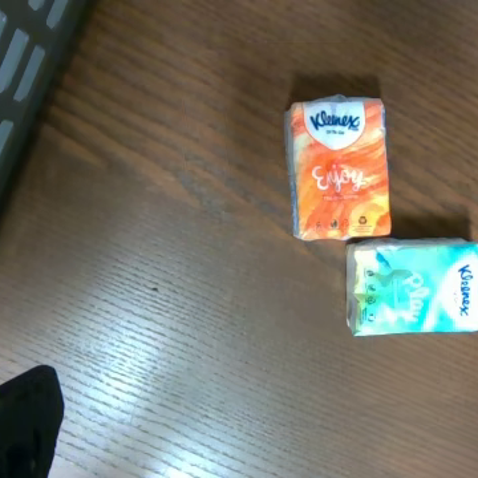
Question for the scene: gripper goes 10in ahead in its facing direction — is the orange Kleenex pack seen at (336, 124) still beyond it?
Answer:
No.
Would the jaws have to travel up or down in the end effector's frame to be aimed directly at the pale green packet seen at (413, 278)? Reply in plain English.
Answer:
To aim directly at the pale green packet seen at (413, 278), the end effector must shift, in its own frame, down.
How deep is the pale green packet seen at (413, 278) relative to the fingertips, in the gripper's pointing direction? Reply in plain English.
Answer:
Counting only the direction the gripper points, the pale green packet seen at (413, 278) is ahead of the jaw tips by 13cm.
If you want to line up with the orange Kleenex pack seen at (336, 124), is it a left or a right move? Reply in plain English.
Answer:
To reach the orange Kleenex pack seen at (336, 124), the hand has to go right.
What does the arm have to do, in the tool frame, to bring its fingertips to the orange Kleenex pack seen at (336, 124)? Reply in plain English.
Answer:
Measured from the fingertips in the tool frame, the orange Kleenex pack seen at (336, 124) lies 4cm right, 3cm up and 16cm forward.
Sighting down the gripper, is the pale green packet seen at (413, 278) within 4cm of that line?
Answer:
No.
